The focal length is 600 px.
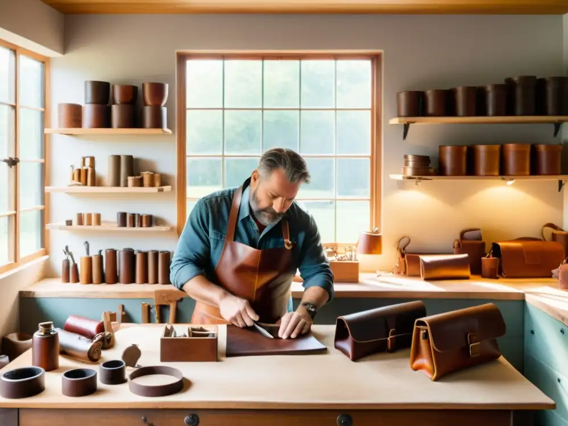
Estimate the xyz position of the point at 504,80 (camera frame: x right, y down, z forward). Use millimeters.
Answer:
(1688, -1016, 4594)

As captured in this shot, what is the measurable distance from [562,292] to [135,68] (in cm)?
353

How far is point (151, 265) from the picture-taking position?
14.8 feet

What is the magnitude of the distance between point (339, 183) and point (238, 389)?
117 inches

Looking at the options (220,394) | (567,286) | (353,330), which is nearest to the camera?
(220,394)

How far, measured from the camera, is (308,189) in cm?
487

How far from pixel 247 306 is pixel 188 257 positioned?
1.60 ft

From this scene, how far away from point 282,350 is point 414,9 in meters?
3.12

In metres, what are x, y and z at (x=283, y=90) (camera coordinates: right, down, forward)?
(-0.01, -0.98, 4.82)

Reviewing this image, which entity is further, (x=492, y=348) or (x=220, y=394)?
(x=492, y=348)

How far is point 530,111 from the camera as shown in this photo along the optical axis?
4434 mm

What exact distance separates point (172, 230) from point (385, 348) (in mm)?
2610

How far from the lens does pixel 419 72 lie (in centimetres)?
470

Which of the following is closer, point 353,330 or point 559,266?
point 353,330

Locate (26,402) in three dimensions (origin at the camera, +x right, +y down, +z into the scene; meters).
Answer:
(-0.85, 0.63, 1.99)

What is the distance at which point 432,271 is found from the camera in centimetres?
447

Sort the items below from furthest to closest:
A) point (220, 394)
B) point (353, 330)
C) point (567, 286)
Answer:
point (567, 286) > point (353, 330) > point (220, 394)

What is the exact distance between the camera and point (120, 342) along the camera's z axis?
102 inches

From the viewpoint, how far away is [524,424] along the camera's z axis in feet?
6.69

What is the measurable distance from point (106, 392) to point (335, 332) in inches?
42.1

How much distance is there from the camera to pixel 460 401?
2.01 m

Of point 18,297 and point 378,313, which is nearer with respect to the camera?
point 378,313

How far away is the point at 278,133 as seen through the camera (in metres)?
4.84
